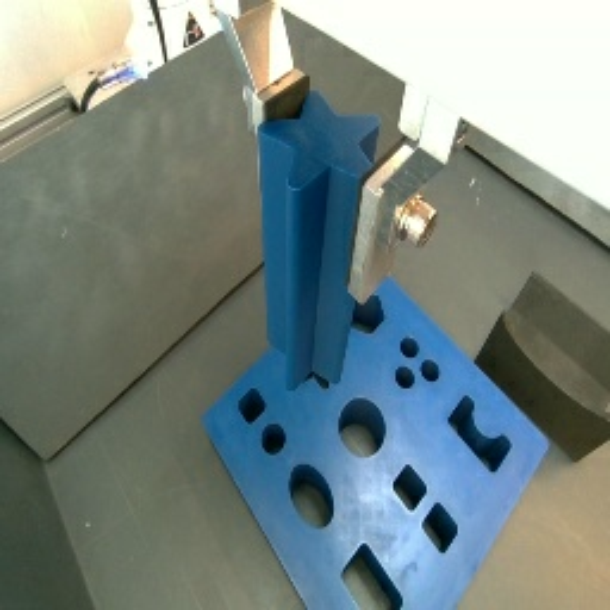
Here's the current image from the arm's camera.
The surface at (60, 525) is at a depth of 36 centimeters.
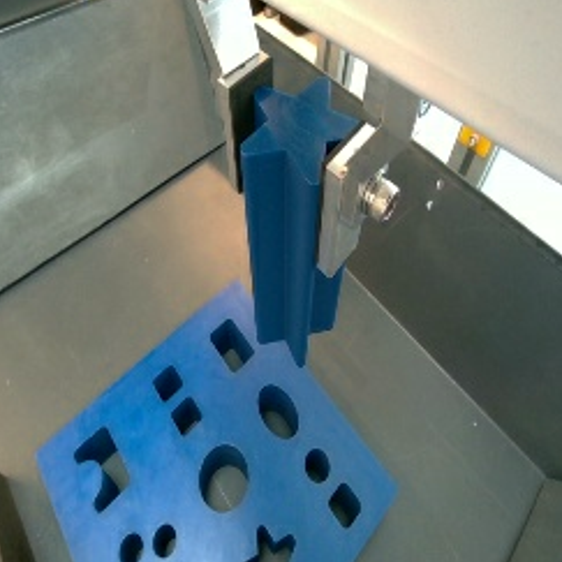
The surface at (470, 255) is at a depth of 35 centimeters.
